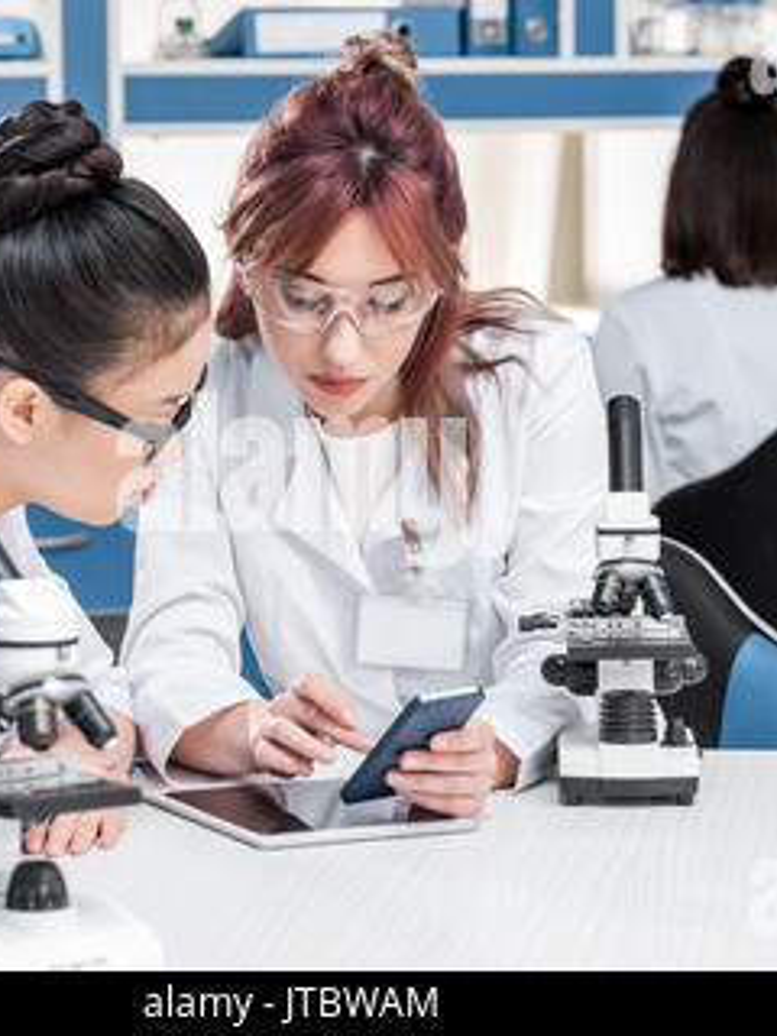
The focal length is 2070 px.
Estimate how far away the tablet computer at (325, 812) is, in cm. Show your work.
Edges: (189, 821), (474, 821)
Real size ≈ 22.6 cm
Apparent size = 474 − 189 = 285 px
Distance from the camera = focal length × real size / apparent size = 2070 × 22.6 / 285 = 164.1 cm
